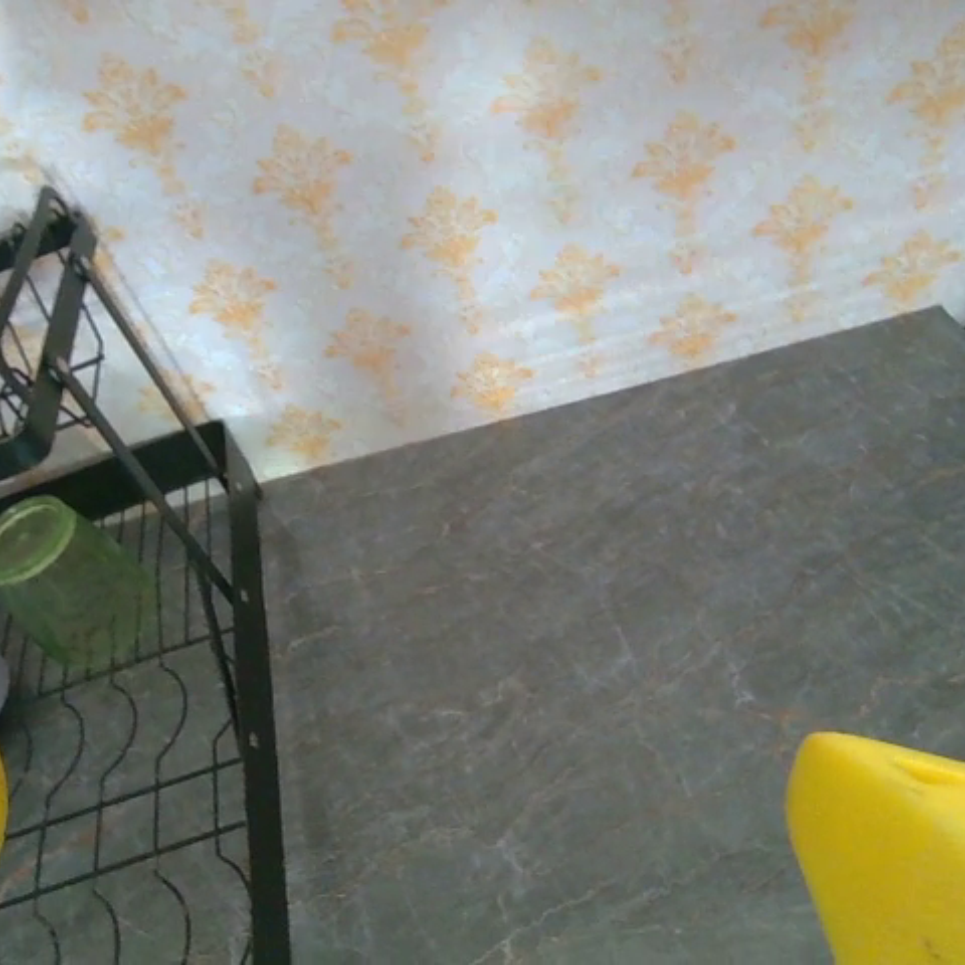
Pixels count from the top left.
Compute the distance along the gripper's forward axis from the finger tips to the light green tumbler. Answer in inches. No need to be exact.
around 13 in
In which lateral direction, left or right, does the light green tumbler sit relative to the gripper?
left
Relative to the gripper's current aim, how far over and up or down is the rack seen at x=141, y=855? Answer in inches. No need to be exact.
left 5 in / down 11 in
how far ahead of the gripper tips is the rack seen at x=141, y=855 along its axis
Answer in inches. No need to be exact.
around 9 in
